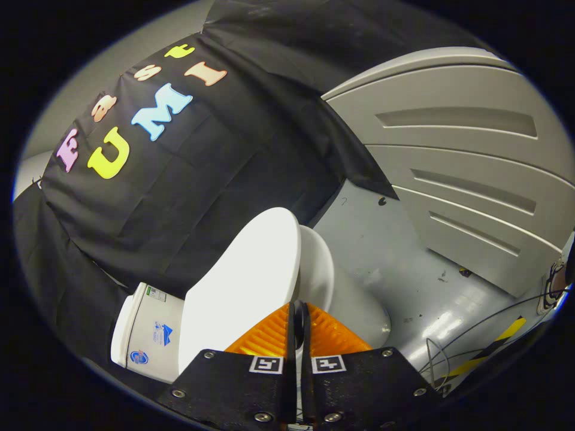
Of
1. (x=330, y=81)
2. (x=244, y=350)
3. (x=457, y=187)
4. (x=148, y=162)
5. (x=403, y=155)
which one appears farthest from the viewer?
(x=148, y=162)

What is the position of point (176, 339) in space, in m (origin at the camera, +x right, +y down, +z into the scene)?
(-0.287, 0.346, 0.331)

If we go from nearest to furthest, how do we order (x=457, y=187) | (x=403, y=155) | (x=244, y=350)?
(x=244, y=350), (x=457, y=187), (x=403, y=155)

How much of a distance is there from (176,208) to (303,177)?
2.542 feet

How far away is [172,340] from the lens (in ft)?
1.053

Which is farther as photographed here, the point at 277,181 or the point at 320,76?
the point at 277,181

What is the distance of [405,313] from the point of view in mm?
435

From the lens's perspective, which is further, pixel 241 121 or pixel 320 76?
pixel 241 121

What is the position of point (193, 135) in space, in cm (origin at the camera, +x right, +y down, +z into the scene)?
(-53.5, -51.5, 92.7)

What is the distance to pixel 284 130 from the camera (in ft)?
3.482

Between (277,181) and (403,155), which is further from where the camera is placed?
(277,181)

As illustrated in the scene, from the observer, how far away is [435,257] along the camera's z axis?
479mm

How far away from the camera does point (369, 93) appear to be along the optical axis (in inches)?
7.64

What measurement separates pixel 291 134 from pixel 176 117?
0.713m

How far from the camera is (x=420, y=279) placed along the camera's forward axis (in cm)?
47.3

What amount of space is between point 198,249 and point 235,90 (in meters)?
1.104

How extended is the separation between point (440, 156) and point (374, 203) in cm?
70.1

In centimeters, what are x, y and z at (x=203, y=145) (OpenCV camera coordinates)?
(-47.1, -44.4, 95.7)

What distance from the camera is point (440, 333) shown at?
30.3 cm

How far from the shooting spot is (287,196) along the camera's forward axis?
3.774ft

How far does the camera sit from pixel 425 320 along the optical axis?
1.209 ft

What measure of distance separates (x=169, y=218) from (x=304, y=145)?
0.930m

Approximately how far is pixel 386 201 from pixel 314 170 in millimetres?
519
